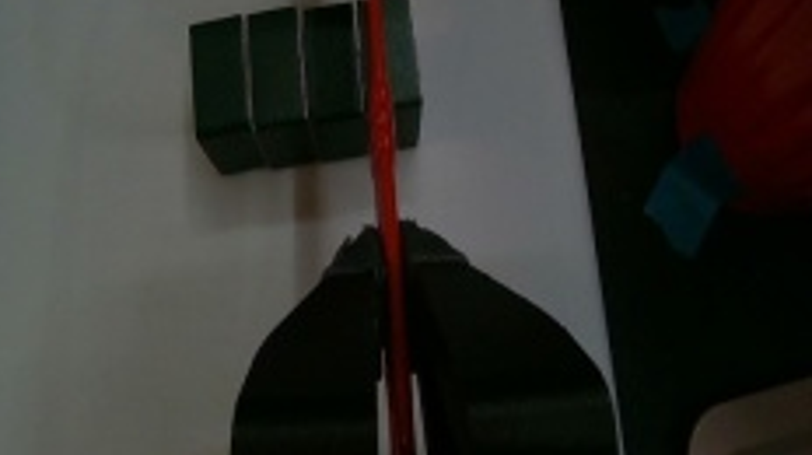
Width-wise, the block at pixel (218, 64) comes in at 0.02 metres.
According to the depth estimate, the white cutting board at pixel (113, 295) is 0.23 metres from the camera.
